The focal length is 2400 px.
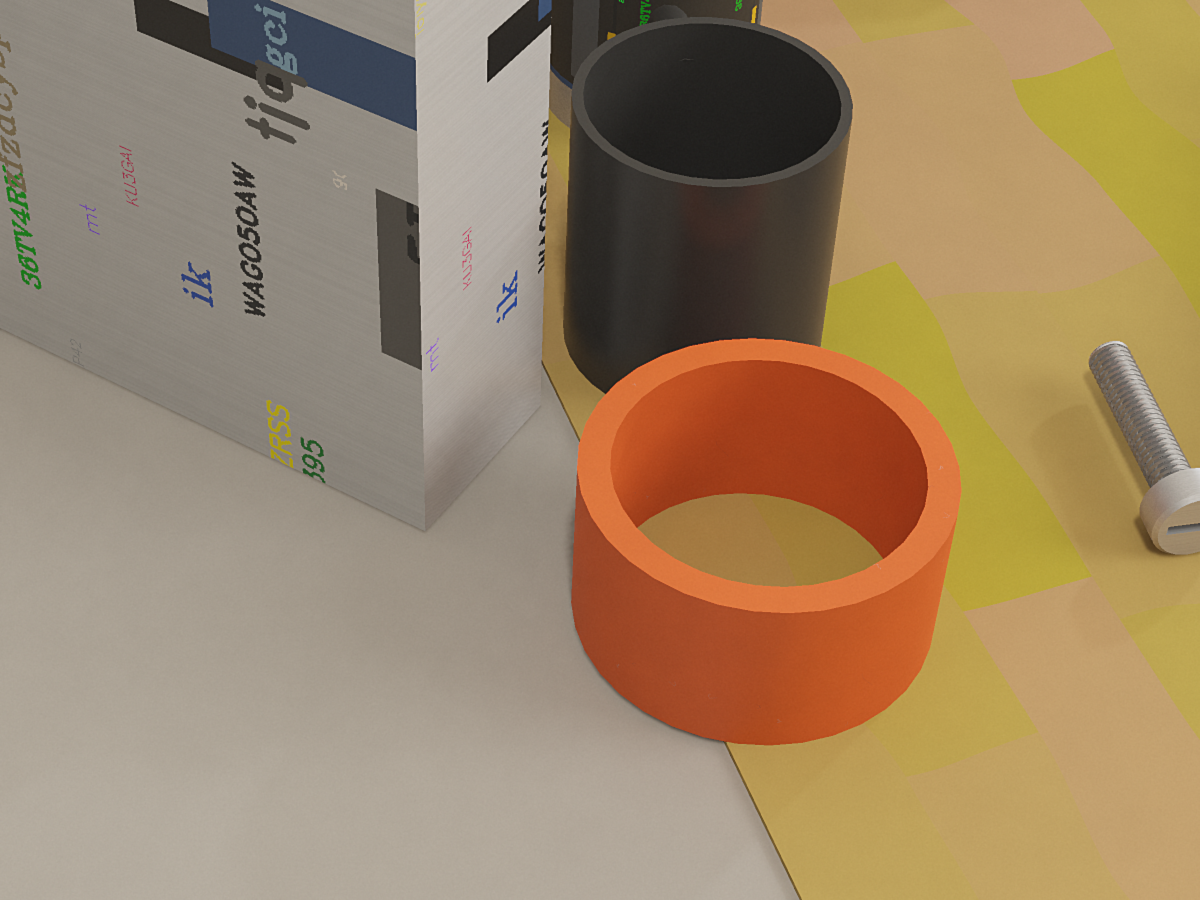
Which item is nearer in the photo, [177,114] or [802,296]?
[177,114]

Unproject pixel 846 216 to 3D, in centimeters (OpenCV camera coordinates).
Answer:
(7.4, -7.0, 71.6)

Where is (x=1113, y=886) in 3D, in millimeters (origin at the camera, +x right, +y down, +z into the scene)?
(117, 100, 548)

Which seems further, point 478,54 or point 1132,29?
point 1132,29

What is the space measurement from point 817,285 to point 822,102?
1.91 inches

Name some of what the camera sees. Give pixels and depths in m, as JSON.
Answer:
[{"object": "mug", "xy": [692, 233], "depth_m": 0.605}]

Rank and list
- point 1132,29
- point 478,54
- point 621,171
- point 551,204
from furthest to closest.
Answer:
point 1132,29 → point 551,204 → point 621,171 → point 478,54

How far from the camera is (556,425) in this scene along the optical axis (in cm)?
65.0

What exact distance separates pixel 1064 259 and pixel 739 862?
240 mm

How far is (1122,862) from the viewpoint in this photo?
0.55m

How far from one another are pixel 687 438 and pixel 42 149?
17.9 cm

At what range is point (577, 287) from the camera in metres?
0.65

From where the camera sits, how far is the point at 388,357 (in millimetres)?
583

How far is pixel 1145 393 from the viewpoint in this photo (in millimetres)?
641

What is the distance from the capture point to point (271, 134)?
0.56m

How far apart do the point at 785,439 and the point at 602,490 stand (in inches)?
2.82

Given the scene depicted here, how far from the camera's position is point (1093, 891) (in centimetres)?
54.7

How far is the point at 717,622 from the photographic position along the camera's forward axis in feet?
1.79
